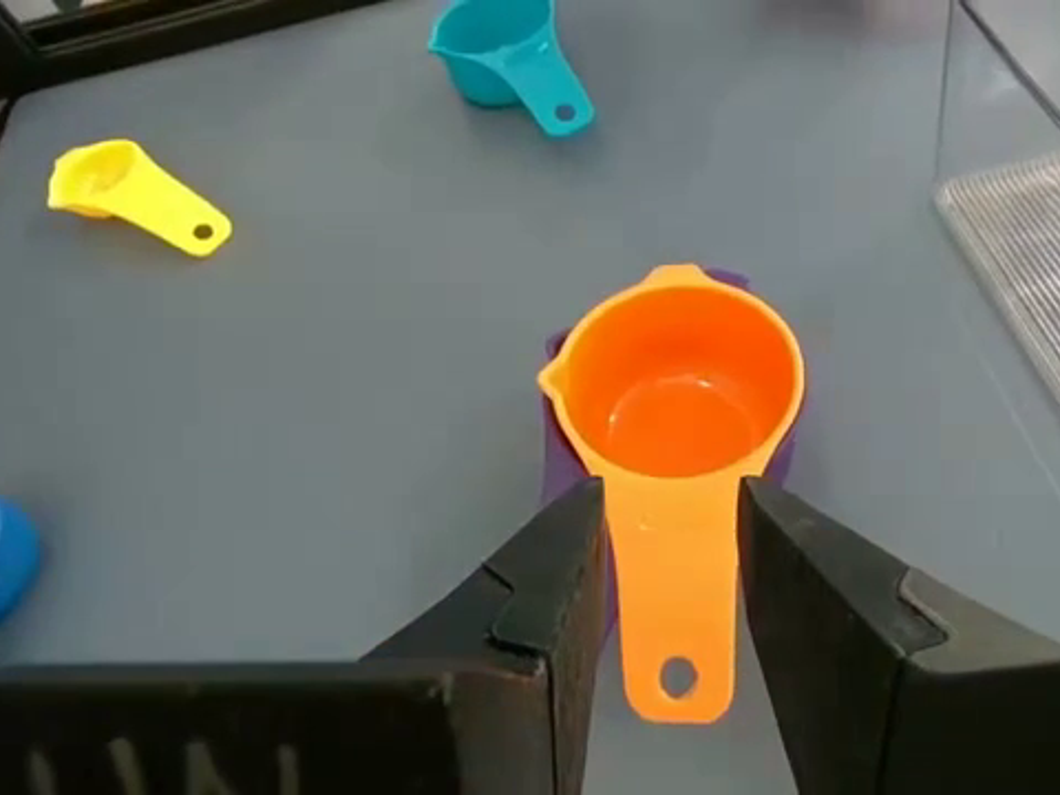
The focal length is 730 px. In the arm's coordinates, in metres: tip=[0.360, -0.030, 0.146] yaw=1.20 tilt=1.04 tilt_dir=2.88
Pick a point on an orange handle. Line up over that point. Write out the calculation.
Orange handle: pixel (672, 630)
Where the gripper would land: (740, 747)
Offset right in the image ≈ -0.013 m
Offset up in the image ≈ 0.016 m
Image right, in the arm's axes = (cos(yaw), sin(yaw)) = (cos(1.20), sin(1.20)) = (0.362, 0.932)
Image up, in the arm's axes = (-sin(yaw), cos(yaw)) = (-0.932, 0.362)
Move = offset right × image right + offset up × image up = -0.013 × (0.362, 0.932) + 0.016 × (-0.932, 0.362) = (-0.020, -0.006) m
Target = tip + move = (0.360, -0.030) + (-0.020, -0.006) = (0.340, -0.036) m
Length of the move = √((-0.020)² + (-0.006)²) = 0.021 m
Already lined up (within 0.02 m)? 0.021 ≥ 0.02, so no
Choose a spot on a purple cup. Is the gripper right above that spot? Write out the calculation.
Purple cup: pixel (564, 460)
Where the gripper would land: (740, 747)
Offset right in the image ≈ -0.044 m
Offset up in the image ≈ 0.071 m
Image right, in the arm's axes = (cos(yaw), sin(yaw)) = (cos(1.20), sin(1.20)) = (0.362, 0.932)
Image up, in the arm's axes = (-sin(yaw), cos(yaw)) = (-0.932, 0.362)
Move = offset right × image right + offset up × image up = -0.044 × (0.362, 0.932) + 0.071 × (-0.932, 0.362) = (-0.082, -0.015) m
Target = tip + move = (0.360, -0.030) + (-0.082, -0.015) = (0.278, -0.045) m
Length of the move = √((-0.082)² + (-0.015)²) = 0.083 m
Lined up (within 0.02 m)? 0.083 ≥ 0.02, so no
